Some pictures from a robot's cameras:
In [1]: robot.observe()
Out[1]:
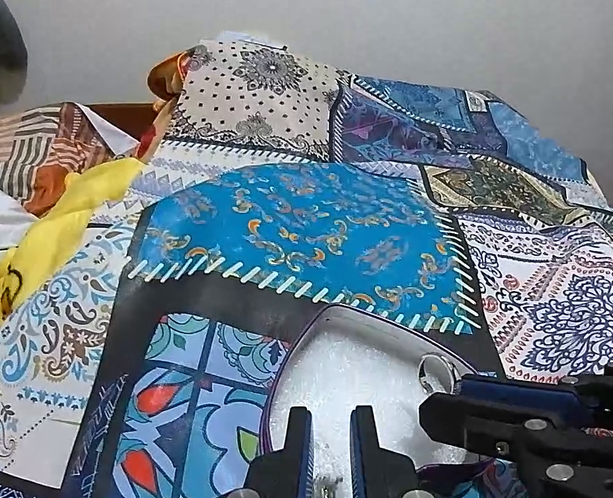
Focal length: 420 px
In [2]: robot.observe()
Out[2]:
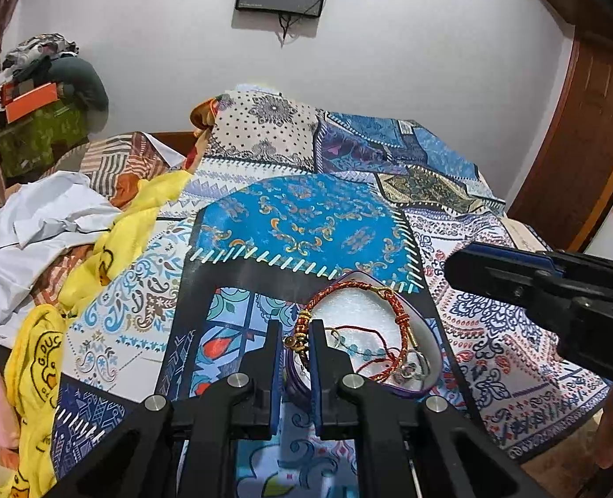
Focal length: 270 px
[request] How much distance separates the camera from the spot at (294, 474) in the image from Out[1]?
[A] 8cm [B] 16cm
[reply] [A] 8cm
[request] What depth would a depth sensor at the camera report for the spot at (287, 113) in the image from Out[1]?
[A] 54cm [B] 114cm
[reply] [A] 54cm
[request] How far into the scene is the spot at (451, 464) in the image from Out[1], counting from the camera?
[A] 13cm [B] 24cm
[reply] [A] 13cm
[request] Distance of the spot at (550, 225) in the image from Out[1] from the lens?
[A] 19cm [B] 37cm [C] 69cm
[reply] [B] 37cm
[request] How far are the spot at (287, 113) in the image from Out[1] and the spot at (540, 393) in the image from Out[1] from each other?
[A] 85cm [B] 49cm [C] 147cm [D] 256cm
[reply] [B] 49cm
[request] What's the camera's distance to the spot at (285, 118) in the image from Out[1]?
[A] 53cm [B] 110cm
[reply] [A] 53cm
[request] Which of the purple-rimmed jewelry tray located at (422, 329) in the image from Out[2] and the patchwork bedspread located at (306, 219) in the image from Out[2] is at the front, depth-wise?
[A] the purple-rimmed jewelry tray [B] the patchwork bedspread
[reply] [A] the purple-rimmed jewelry tray
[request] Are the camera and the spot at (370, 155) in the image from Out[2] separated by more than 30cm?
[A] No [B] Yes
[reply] [B] Yes
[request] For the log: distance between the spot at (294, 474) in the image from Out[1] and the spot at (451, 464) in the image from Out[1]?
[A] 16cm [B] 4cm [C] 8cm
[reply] [C] 8cm
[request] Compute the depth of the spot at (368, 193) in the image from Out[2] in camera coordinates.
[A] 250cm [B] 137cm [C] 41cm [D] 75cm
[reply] [C] 41cm
